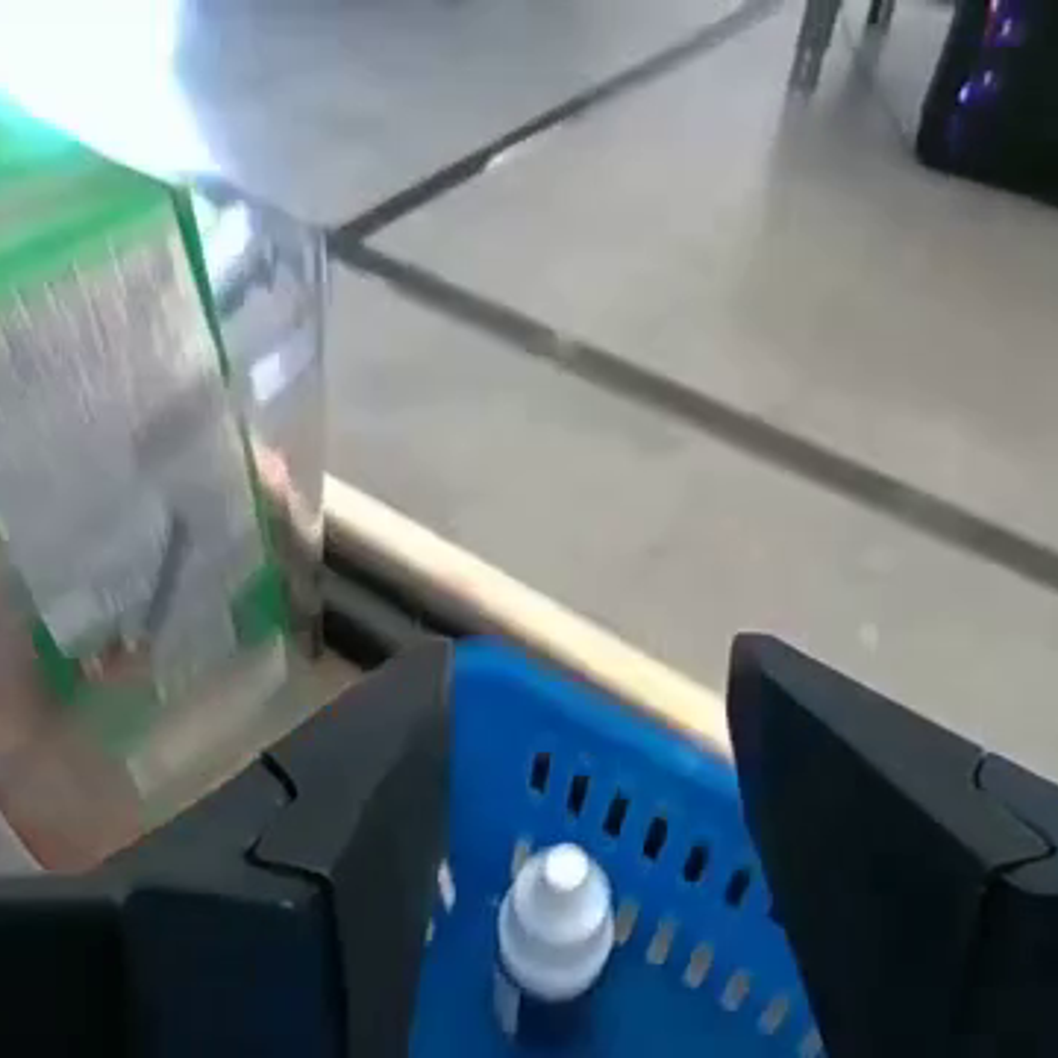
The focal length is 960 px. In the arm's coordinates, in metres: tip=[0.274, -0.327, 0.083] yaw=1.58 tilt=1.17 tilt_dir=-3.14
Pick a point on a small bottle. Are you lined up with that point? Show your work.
Small bottle: at (556, 909)
Where the gripper would land if lowered straight down: (589, 894)
Gap right in the picture ≈ -0.005 m
Gap up in the picture ≈ -0.001 m
Picture right, in the arm's axes = (cos(yaw), sin(yaw)) = (cos(1.58), sin(1.58)) = (-0.009, 1.000)
Picture up, in the arm's axes = (-sin(yaw), cos(yaw)) = (-1.000, -0.009)
Move = gap right × picture right + gap up × picture up = -0.005 × (-0.009, 1.000) + (-0.001) × (-1.000, -0.009) = (0.001, -0.005) m
Goal = tip + move = (0.274, -0.327) + (0.001, -0.005) = (0.275, -0.332) m
Length of the move = √(0.001² + (-0.005)²) = 0.005 m
Lined up (within 0.02 m)? 0.005 < 0.02, so yes
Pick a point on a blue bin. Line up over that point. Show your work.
Blue bin: at (574, 774)
Where the gripper would land if lowered straight down: (589, 894)
Gap right in the picture ≈ -0.002 m
Gap up in the picture ≈ 0.022 m
Picture right, in the arm's axes = (cos(yaw), sin(yaw)) = (cos(1.58), sin(1.58)) = (-0.009, 1.000)
Picture up, in the arm's axes = (-sin(yaw), cos(yaw)) = (-1.000, -0.009)
Move = gap right × picture right + gap up × picture up = -0.002 × (-0.009, 1.000) + 0.022 × (-1.000, -0.009) = (-0.022, -0.002) m
Goal = tip + move = (0.274, -0.327) + (-0.022, -0.002) = (0.252, -0.329) m
Length of the move = √((-0.022)² + (-0.002)²) = 0.022 m
Lined up already (within 0.02 m)? 0.022 ≥ 0.02, so no
